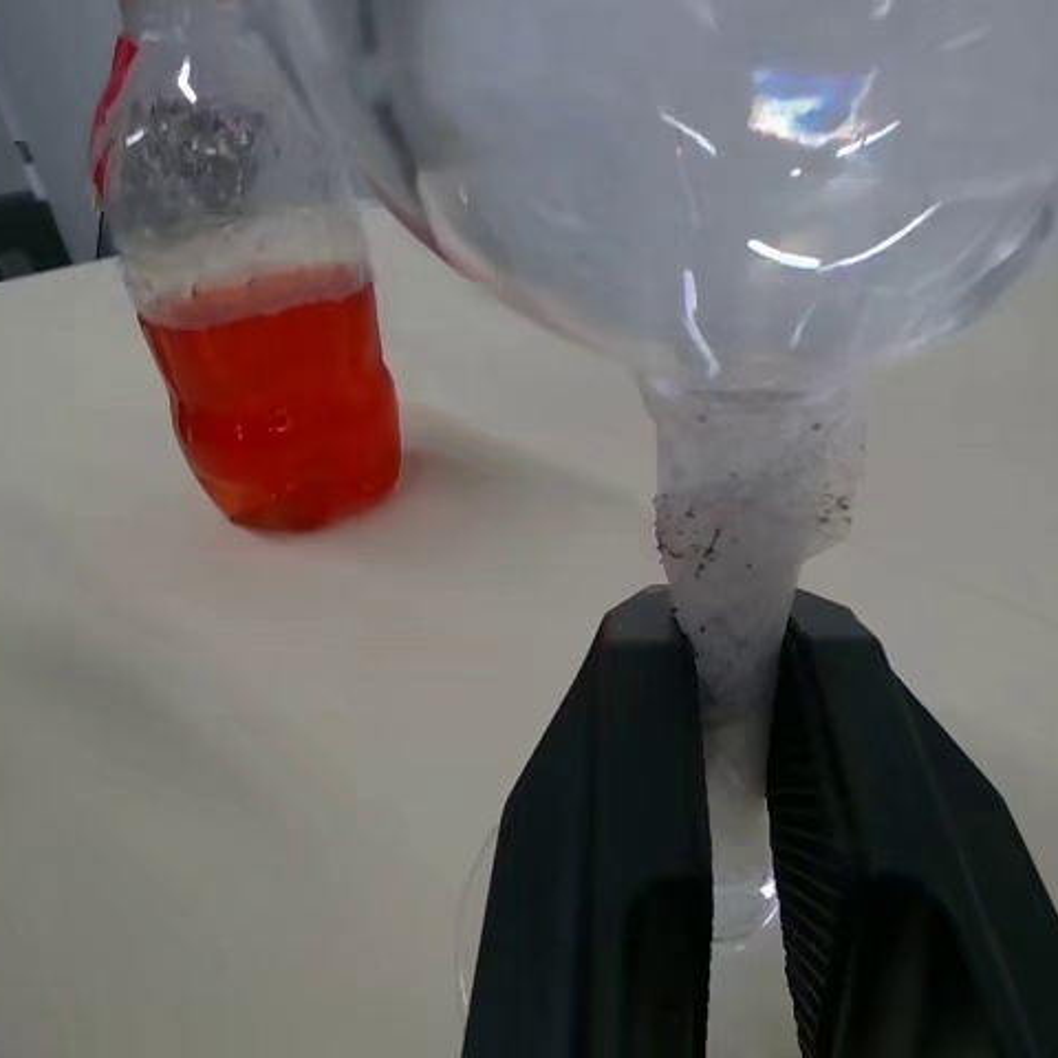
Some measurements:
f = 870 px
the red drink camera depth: 9.4 inches
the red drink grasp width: 2.5 inches
